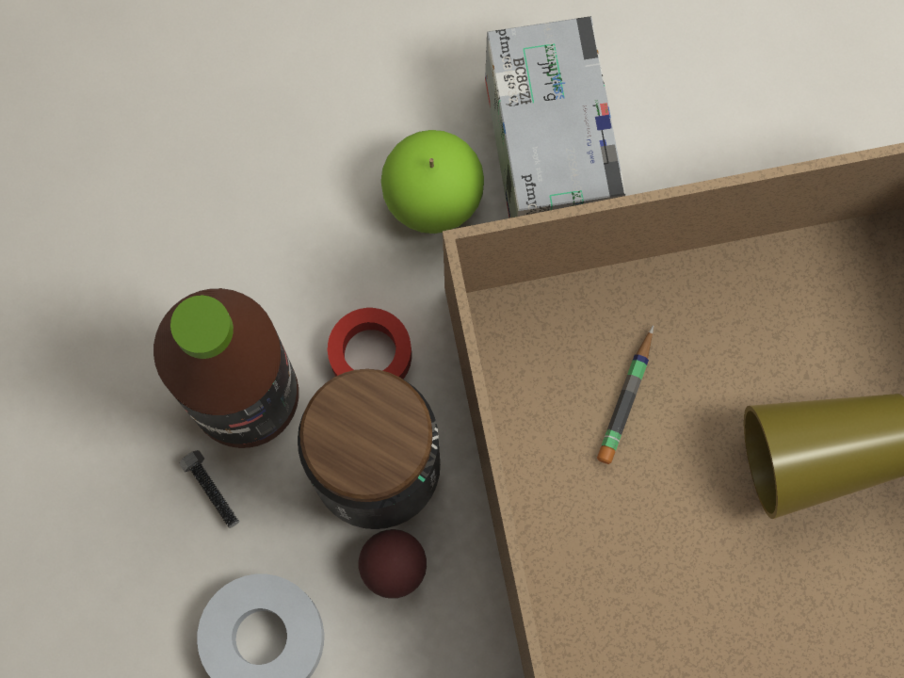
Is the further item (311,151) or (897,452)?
(311,151)

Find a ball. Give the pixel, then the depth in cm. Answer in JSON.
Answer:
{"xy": [392, 563], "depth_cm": 94.3}

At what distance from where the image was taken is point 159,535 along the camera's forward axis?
3.239ft

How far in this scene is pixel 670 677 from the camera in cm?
96.3

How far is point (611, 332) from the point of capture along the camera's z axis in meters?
1.01

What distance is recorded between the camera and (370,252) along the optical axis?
1028mm

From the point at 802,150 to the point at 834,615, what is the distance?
0.29 meters

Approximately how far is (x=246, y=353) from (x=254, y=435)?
11.3 cm

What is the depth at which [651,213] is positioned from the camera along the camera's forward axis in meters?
0.93

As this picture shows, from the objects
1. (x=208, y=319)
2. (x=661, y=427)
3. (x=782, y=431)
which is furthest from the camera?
(x=661, y=427)

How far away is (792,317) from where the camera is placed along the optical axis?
1.01 m

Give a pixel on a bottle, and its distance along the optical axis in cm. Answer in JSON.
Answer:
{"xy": [227, 367], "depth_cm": 86.1}

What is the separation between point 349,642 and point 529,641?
157 mm

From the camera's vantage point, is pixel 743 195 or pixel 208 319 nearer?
pixel 208 319

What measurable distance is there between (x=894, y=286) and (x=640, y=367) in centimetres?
16.6

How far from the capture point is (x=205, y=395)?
874mm

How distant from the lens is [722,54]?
1.06m

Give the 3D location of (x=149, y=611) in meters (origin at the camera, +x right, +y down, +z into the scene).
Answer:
(-0.178, 0.161, 0.977)

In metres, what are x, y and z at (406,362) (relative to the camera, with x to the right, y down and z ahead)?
(-0.027, 0.014, 0.992)
